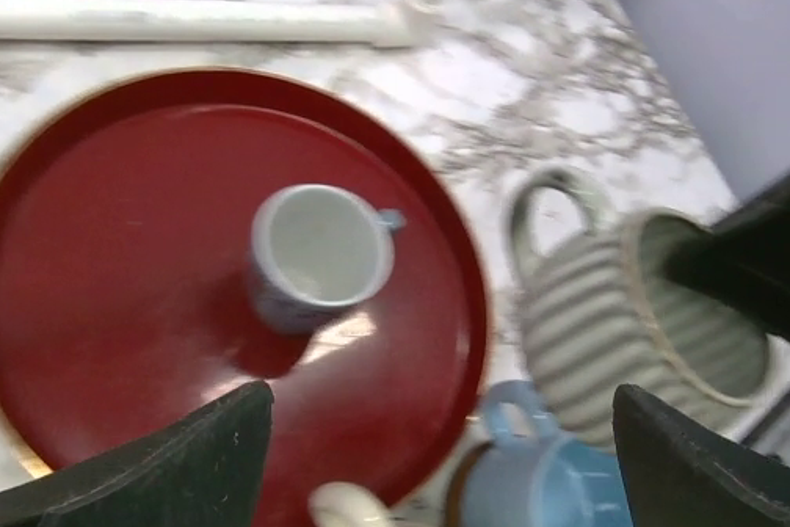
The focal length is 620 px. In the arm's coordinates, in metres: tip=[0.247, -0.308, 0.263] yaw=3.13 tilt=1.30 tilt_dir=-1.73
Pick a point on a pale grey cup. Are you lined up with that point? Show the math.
Pale grey cup: at (323, 248)
Where the gripper would land if it went straight down: (252, 496)
Offset right in the picture: about 0.013 m
Offset up in the picture: about 0.138 m
Picture right, in the arm's axes = (cos(yaw), sin(yaw)) = (cos(3.13), sin(3.13)) = (-1.000, 0.012)
Picture up, in the arm's axes = (-sin(yaw), cos(yaw)) = (-0.012, -1.000)
Move = offset right * picture right + offset up * picture up = 0.013 * (-1.000, 0.012) + 0.138 * (-0.012, -1.000) = (-0.015, -0.138) m
New position = tip + move = (0.247, -0.308) + (-0.015, -0.138) = (0.232, -0.446) m
Length of the move = sqrt((-0.015)^2 + (-0.138)^2) = 0.139 m
Lined up (within 0.02 m)? 0.139 >= 0.02, so no
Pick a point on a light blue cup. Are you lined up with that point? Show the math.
Light blue cup: at (538, 512)
Where the gripper would land if it went straight down: (252, 496)
Offset right in the picture: about 0.133 m
Offset up in the picture: about -0.009 m
Picture right, in the arm's axes = (cos(yaw), sin(yaw)) = (cos(3.13), sin(3.13)) = (-1.000, 0.012)
Picture up, in the arm's axes = (-sin(yaw), cos(yaw)) = (-0.012, -1.000)
Move = offset right * picture right + offset up * picture up = 0.133 * (-1.000, 0.012) + (-0.009) * (-0.012, -1.000) = (-0.133, 0.011) m
New position = tip + move = (0.247, -0.308) + (-0.133, 0.011) = (0.114, -0.297) m
Length of the move = sqrt((-0.133)^2 + 0.011^2) = 0.133 m
Lined up (within 0.02 m)? 0.133 >= 0.02, so no
